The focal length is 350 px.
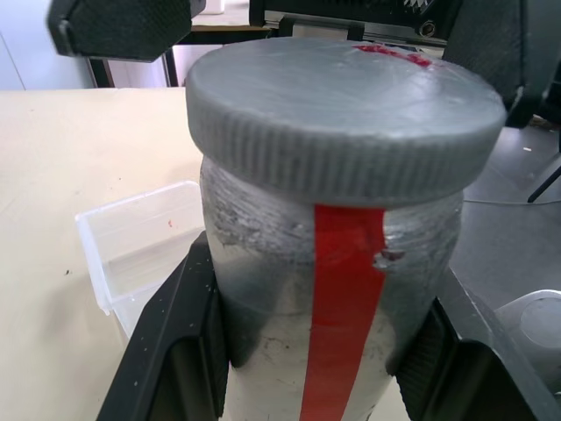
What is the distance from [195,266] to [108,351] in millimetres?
188

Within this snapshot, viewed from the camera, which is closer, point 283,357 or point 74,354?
point 283,357

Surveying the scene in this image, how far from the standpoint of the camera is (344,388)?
2.65 inches

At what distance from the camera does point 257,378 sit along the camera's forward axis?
7.0cm

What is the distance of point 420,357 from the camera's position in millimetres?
65

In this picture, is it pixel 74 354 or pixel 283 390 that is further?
pixel 74 354

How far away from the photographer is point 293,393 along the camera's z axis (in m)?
0.069

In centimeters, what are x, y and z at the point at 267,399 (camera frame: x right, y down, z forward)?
(-0.3, 4.0, 7.3)

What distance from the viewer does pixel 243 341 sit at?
6.7 centimetres

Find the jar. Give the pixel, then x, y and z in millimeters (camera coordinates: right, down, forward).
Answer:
(341, 350), at (11, 24, 60)

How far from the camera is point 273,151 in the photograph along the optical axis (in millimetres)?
50

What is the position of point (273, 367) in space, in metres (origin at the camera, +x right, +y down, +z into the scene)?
(-0.001, 0.030, 0.066)

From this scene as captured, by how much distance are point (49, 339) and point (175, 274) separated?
21.4 centimetres

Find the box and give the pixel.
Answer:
(145, 250)

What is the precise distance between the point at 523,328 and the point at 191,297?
17.39 inches

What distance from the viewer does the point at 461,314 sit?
0.199 feet

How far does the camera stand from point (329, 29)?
10.2cm

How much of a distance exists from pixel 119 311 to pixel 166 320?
166mm

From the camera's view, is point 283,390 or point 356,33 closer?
point 283,390
